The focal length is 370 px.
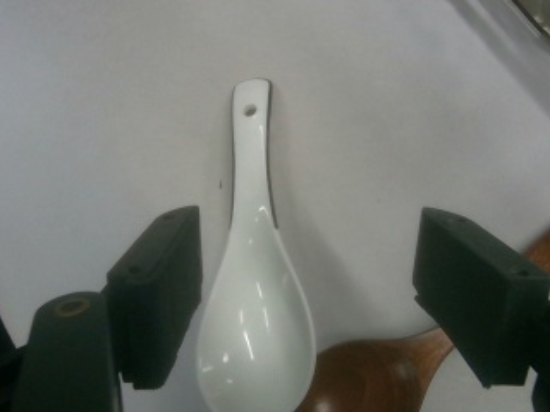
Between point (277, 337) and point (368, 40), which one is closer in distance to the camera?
point (277, 337)

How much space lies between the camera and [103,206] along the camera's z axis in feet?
0.52

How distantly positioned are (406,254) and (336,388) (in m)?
0.06

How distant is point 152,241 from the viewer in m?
0.08

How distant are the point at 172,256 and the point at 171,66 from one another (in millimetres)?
123

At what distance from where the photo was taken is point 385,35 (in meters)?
0.17

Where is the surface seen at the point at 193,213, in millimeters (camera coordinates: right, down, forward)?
(-21, 2, 94)

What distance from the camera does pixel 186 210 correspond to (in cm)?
9.4

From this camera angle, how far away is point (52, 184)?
0.16 m

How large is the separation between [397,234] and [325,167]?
0.135ft

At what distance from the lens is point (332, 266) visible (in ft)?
0.50

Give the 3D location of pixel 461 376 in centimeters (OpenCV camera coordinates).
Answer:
(7.2, 6.6, 14.3)

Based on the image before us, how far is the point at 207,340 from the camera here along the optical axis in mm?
135

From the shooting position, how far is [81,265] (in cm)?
15.2

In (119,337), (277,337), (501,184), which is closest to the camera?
(119,337)

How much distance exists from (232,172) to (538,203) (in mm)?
131

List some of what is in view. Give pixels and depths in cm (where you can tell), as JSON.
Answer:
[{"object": "brown wooden spoon", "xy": [444, 335]}, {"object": "white ceramic spoon", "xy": [255, 292], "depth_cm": 13.9}]

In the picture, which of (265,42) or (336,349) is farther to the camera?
(265,42)
